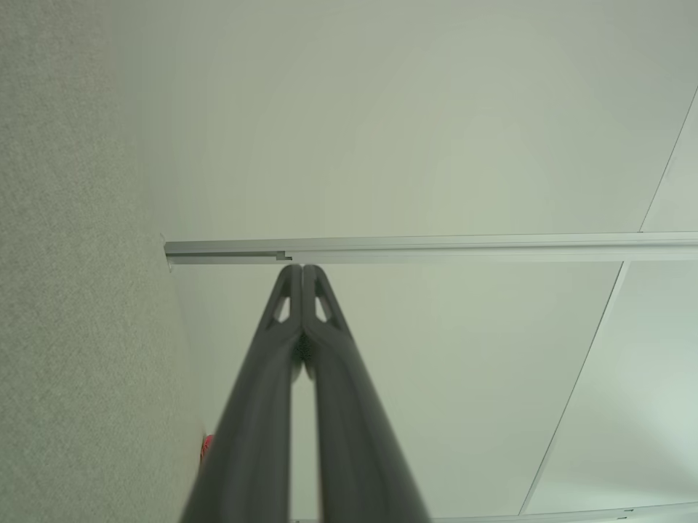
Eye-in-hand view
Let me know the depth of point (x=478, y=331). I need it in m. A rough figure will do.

0.86 m.

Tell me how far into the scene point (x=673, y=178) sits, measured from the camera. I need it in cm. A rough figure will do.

72 cm.

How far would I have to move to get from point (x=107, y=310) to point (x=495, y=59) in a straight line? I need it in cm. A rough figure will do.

68 cm.

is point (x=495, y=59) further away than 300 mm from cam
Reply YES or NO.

YES.

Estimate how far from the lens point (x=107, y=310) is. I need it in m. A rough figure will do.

0.26 m.

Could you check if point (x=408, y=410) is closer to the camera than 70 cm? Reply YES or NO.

NO.

